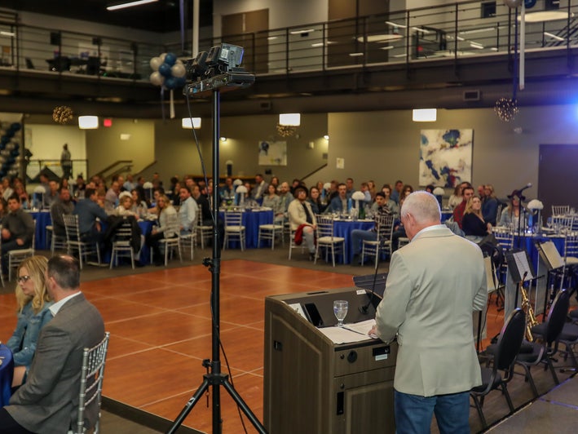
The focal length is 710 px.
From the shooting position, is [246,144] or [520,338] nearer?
[520,338]

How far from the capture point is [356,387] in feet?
10.7

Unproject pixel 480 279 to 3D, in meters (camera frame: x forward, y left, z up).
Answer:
(3.14, -0.84, -0.27)

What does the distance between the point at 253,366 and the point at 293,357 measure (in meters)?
2.58

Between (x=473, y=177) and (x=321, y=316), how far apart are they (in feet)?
44.6

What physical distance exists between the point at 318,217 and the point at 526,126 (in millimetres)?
6332

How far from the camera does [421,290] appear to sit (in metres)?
2.95

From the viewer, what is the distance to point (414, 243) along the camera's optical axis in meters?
2.99

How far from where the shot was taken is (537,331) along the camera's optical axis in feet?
18.3

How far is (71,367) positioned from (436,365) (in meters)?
1.65

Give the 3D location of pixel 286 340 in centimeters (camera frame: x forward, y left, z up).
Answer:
(352, 1, -61)

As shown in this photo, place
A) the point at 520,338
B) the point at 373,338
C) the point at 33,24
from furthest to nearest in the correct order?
the point at 33,24 → the point at 520,338 → the point at 373,338

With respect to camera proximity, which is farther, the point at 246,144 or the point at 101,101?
the point at 246,144

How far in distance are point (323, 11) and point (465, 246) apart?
15.7 metres

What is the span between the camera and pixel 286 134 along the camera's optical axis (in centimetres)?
1844

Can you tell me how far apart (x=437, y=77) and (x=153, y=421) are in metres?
9.69

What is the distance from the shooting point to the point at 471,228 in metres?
8.88

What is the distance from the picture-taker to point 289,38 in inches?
717

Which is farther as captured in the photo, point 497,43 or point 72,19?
point 72,19

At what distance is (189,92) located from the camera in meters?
3.64

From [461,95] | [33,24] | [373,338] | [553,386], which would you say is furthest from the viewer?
[33,24]

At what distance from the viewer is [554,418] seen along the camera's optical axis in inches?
189

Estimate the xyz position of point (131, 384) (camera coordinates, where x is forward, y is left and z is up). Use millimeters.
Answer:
(5494, 1224, -1303)
